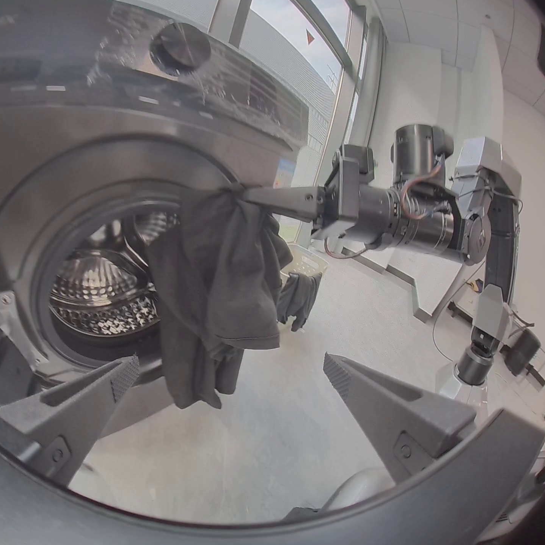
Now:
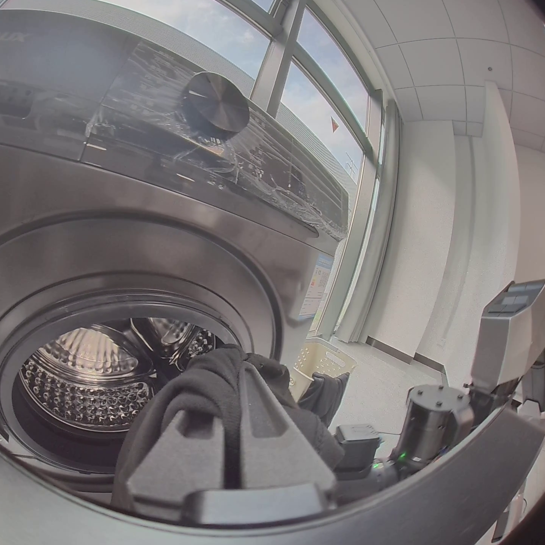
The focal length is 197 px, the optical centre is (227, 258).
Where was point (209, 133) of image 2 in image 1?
[179, 68]
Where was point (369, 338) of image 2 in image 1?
[345, 249]
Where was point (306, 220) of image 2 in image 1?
[266, 130]
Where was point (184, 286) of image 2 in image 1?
[172, 187]
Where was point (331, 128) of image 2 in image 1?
[306, 39]
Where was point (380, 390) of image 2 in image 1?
[353, 294]
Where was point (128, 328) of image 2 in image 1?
[124, 249]
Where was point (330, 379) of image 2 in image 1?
[304, 276]
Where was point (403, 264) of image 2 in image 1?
[378, 180]
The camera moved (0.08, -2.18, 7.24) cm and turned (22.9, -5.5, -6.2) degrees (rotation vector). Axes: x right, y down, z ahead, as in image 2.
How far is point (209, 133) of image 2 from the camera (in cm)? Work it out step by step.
Same point in image 1: (179, 68)
Lens distortion: too large to triangulate
Depth by eye: about 14.2 cm
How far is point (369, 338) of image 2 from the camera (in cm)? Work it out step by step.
Same point in image 1: (345, 249)
Lens distortion: too large to triangulate
Depth by eye: about 180.1 cm
